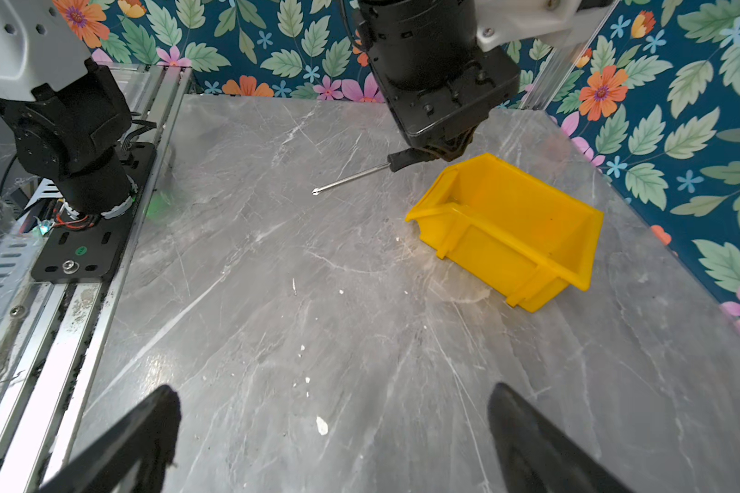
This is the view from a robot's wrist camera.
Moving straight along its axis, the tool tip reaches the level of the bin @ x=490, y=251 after 0.216 m.
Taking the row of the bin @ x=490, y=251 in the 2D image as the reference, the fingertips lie below it.
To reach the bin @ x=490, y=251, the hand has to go right.
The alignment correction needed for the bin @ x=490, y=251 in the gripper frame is 0.174 m to the right and 0.086 m down.
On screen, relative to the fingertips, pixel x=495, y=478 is lower.
